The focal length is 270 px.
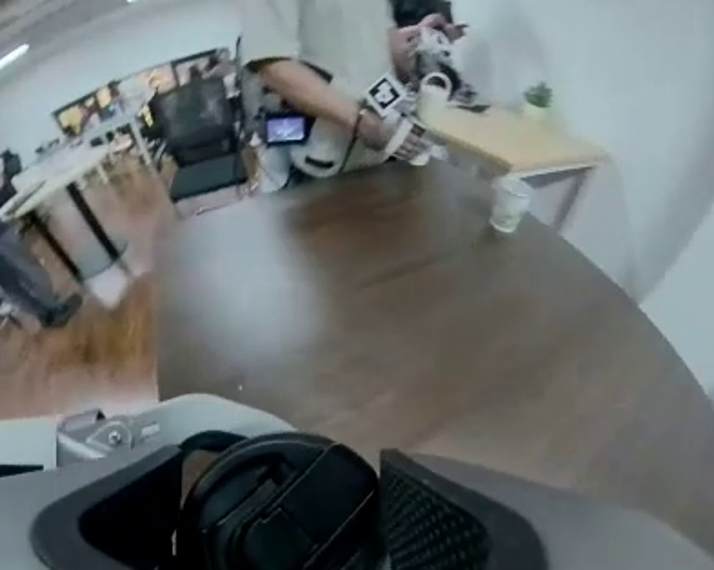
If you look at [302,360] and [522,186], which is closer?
[302,360]

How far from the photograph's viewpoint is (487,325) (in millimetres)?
377

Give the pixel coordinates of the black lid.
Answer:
[282, 541]

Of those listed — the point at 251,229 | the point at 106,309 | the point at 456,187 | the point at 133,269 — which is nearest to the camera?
the point at 251,229

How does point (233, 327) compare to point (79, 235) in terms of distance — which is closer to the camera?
point (233, 327)

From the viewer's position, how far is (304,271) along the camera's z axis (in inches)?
17.01

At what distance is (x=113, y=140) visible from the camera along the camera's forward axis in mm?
2871

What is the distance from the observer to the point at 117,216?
193.3 centimetres

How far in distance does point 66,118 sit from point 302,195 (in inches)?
209.09

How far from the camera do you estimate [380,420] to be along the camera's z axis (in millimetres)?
275

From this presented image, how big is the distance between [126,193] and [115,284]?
1718 millimetres

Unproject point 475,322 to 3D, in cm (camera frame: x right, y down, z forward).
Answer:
(16.5, 4.9, 37.9)

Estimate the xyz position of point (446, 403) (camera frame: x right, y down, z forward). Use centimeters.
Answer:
(10.4, 13.0, 29.4)

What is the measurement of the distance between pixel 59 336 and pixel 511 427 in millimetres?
2067

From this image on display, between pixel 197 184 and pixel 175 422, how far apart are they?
1.58m

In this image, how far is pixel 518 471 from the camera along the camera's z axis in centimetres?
24.3

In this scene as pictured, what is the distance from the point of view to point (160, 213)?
75.41 inches

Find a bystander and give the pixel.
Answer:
(315, 24)

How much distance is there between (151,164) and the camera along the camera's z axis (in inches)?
111.88
